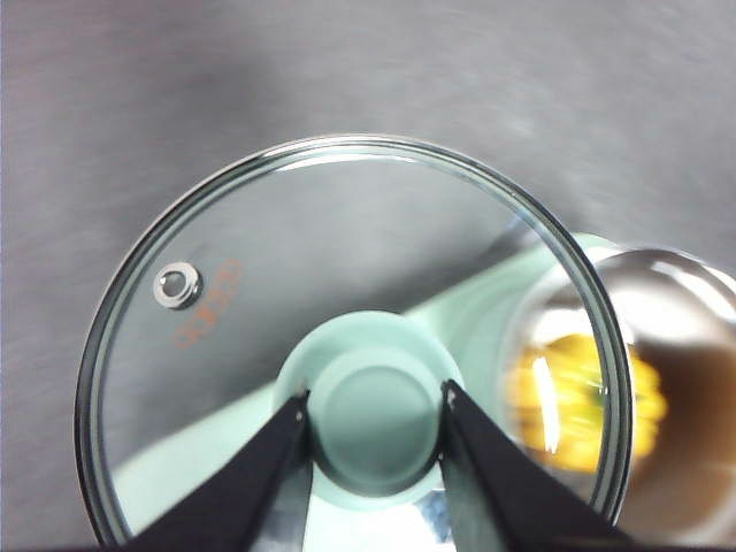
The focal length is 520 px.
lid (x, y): (x=351, y=346)
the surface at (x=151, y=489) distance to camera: 5.7 in.
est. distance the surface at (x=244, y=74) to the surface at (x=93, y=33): 4.4 in.
